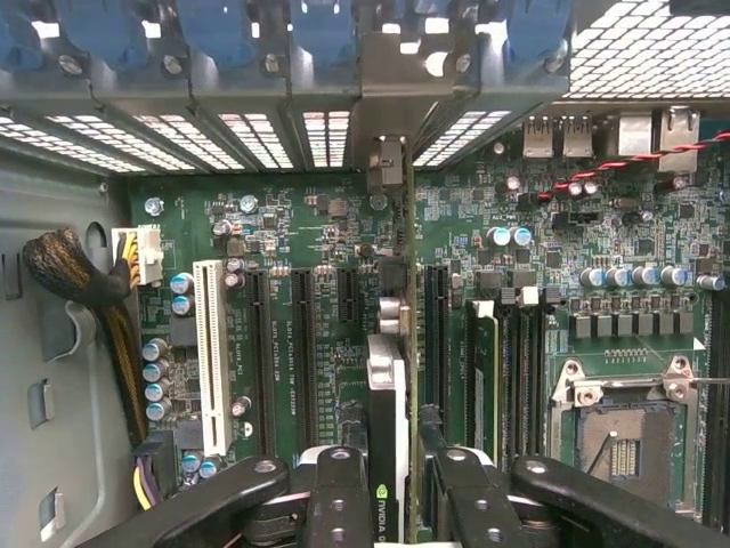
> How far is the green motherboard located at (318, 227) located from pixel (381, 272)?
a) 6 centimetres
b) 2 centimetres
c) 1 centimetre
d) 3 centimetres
a) 6 centimetres
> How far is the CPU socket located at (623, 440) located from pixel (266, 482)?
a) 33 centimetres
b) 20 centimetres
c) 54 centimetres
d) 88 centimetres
b) 20 centimetres
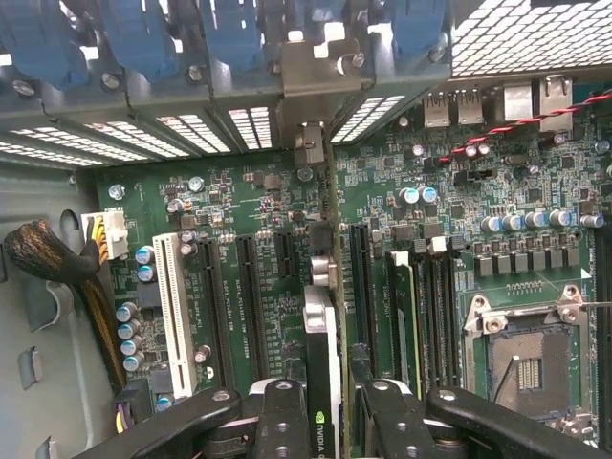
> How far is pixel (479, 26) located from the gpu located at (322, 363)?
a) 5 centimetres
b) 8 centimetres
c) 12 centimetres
c) 12 centimetres
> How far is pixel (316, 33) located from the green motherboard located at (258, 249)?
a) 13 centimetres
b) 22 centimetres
a) 13 centimetres
